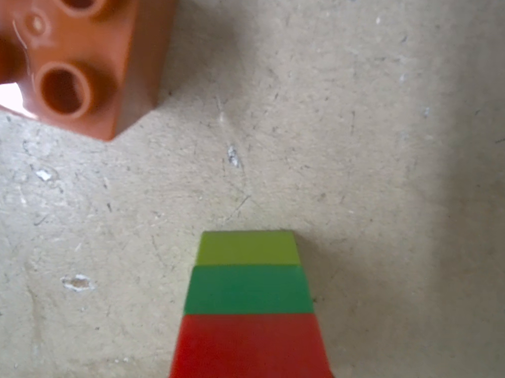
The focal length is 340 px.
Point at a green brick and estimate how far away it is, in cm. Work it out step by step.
Pixel: (229, 288)
Edge pixels: (188, 289), (308, 289)
Apparent size = 308 - 188 = 120 px
Real size ≈ 3.1 cm
Depth = focal length × real size / apparent size = 340 × 3.1 / 120 = 8.8 cm
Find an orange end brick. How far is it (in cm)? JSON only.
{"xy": [58, 4], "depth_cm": 5.3}
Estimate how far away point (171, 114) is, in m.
0.102
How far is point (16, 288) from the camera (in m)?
0.121
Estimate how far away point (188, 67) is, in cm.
9.7
